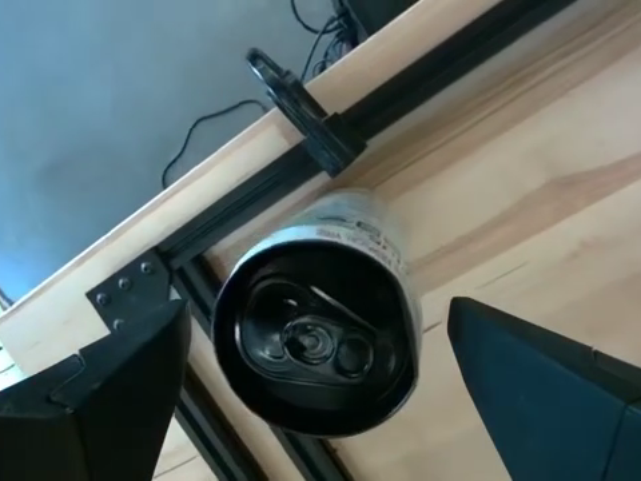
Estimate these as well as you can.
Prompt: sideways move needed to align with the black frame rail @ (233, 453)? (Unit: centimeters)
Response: 4.5 centimeters to the left

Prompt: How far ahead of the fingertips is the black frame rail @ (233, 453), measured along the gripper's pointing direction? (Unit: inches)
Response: 5.0 inches

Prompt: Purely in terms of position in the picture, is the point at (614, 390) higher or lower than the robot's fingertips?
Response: lower

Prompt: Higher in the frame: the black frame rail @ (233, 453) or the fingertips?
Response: the fingertips

